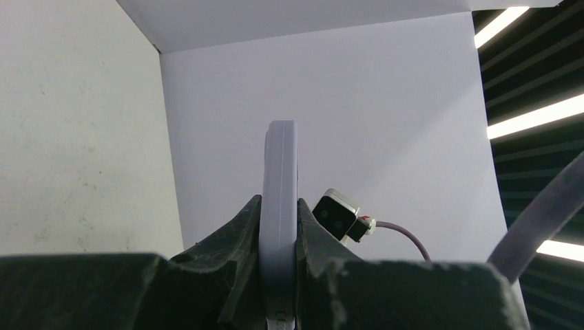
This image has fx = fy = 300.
Query: Along the viewing direction, how far away is the surface at <36, 251> in millimetres?
Result: about 307 mm
Query: What's the depth to the surface at <568, 106> in millimetres?
Result: about 1702 mm
Query: I'd like to know the distance between the surface at <252, 208> and the surface at <232, 254>. In millimetres, please.
Result: about 44 mm
Query: The surface at <523, 193>: less than 5000 mm from camera? (yes/no)
Result: yes
Query: camera to the surface at <272, 32> distance pls
In millimetres, please.
Result: about 840 mm
Query: depth of the surface at <366, 145>
In millimetres, please.
Result: about 837 mm
